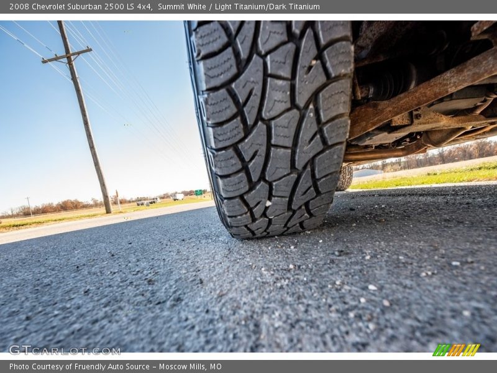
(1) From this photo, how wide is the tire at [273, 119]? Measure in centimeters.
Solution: 25.5
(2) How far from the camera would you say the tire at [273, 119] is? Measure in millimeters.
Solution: 404
